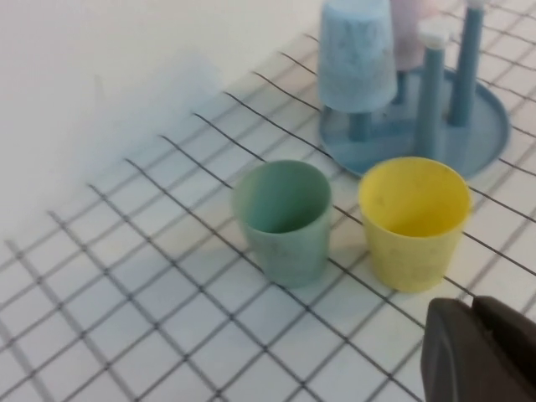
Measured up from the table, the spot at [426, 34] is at 150 mm.
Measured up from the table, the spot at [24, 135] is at 98 mm.
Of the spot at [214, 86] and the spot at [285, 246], the spot at [285, 246] is higher.
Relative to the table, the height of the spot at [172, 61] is 81 mm.
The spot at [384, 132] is 0 mm above the table.
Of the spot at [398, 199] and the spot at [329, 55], the spot at [329, 55] is higher.
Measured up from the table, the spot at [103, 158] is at 23 mm.
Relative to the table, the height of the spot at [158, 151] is 0 mm.
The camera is 379 mm above the table.
